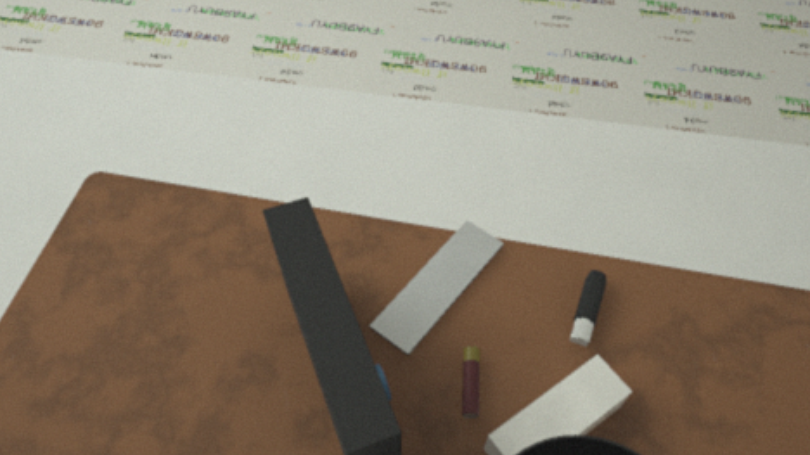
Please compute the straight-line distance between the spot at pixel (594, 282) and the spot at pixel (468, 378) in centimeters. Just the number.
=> 11.2
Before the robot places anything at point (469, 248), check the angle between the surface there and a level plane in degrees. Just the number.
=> 0
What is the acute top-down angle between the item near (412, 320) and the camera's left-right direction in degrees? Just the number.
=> 51
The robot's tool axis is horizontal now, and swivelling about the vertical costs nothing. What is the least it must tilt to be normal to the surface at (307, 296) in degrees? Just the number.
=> 90
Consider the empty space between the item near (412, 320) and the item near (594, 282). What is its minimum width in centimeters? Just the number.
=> 6.2
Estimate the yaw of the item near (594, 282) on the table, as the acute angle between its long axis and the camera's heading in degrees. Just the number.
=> 22
